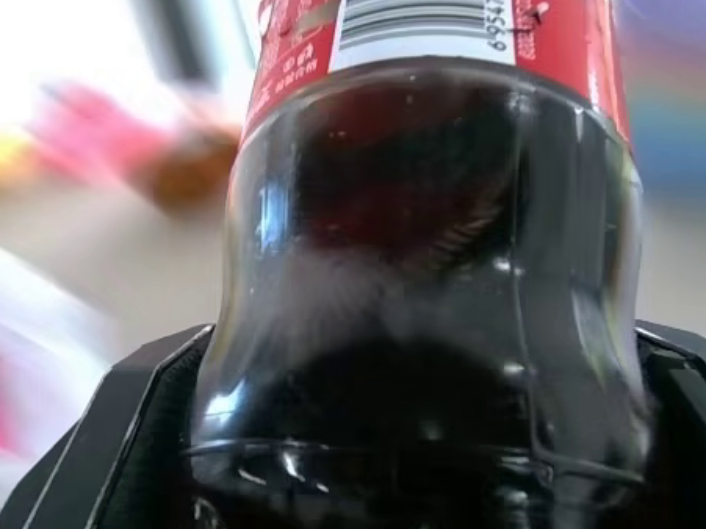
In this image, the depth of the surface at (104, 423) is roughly 6 centimeters.
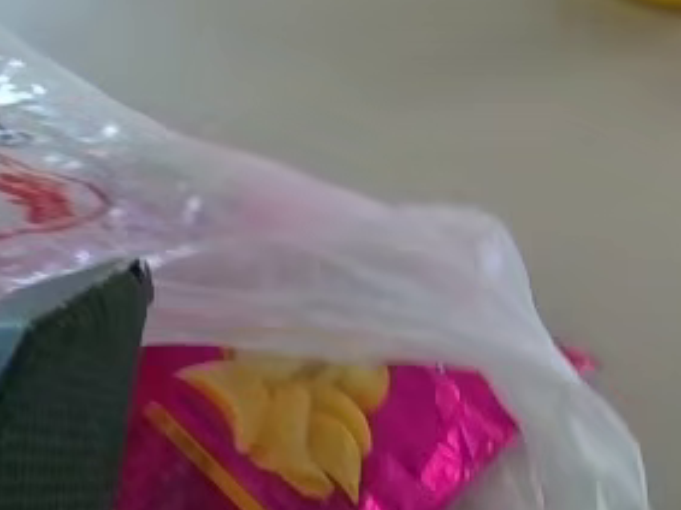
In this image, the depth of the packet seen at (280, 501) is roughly 18 centimeters.
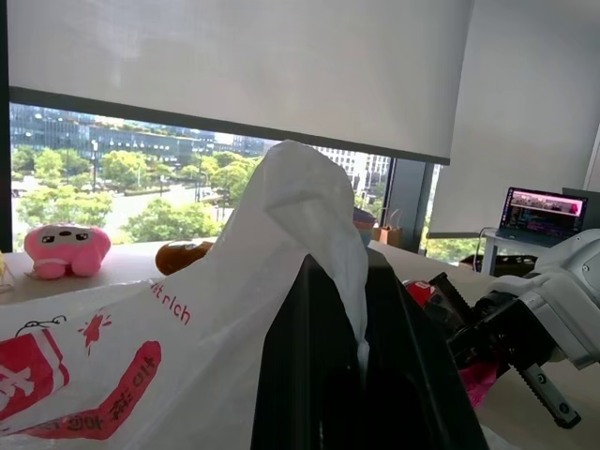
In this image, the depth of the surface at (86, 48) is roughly 73 centimeters.
